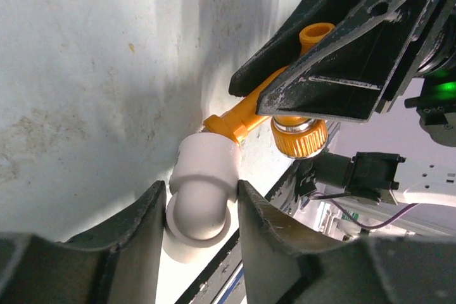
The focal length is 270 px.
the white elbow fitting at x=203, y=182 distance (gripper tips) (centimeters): 1.7
